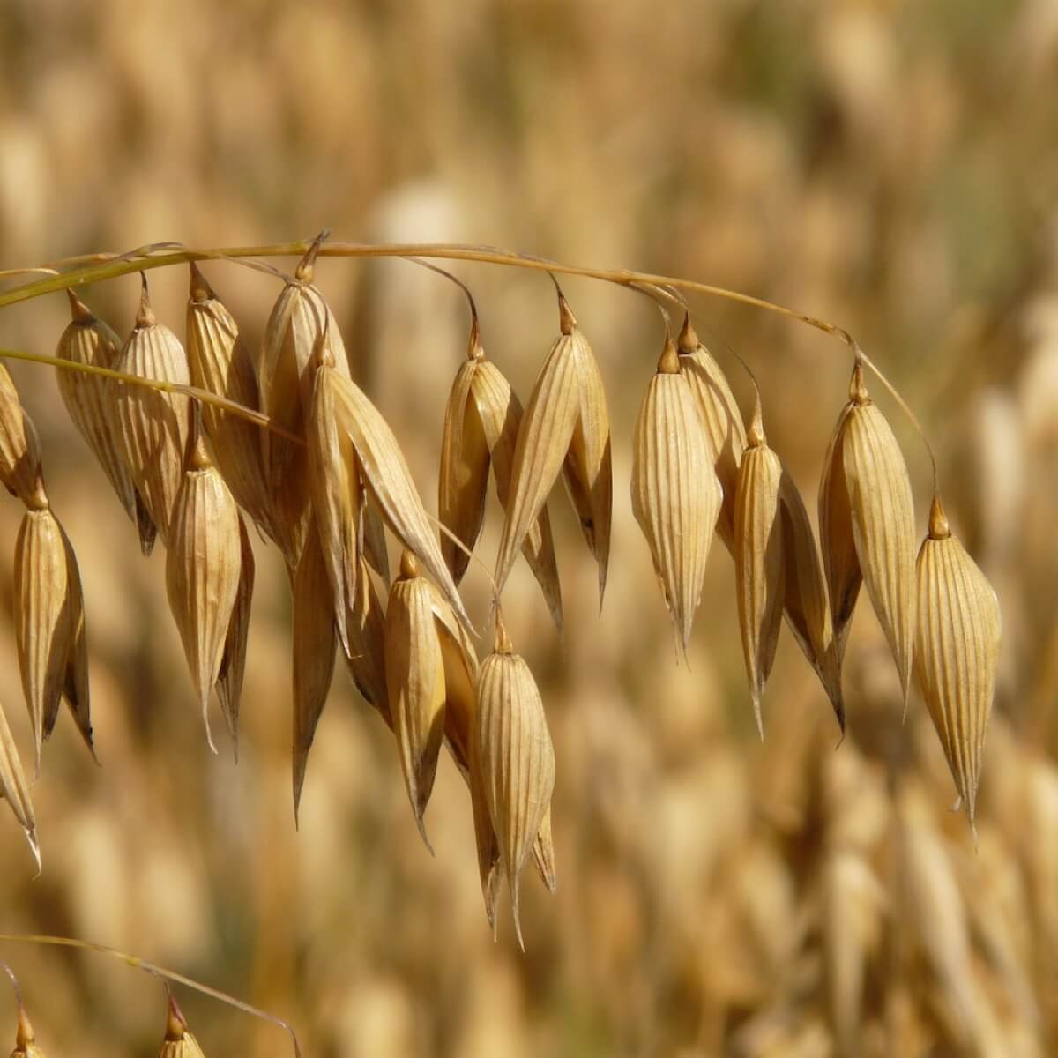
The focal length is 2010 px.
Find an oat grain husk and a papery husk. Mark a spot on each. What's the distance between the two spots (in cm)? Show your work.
Oat grain husk: pixel (760, 557), depth ≈ 14.5 cm
Papery husk: pixel (880, 523), depth ≈ 14.4 cm
Gap across the image ≈ 0.9 cm
Depth gap = 14.5 − 14.4 = 0.1 cm
Straight-line distance = √(gap across the image² + depth gap²) = √(0.9² + 0.1²) = 0.9 cm
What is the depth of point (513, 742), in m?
0.140
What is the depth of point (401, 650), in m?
0.142
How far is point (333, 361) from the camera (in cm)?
13.8
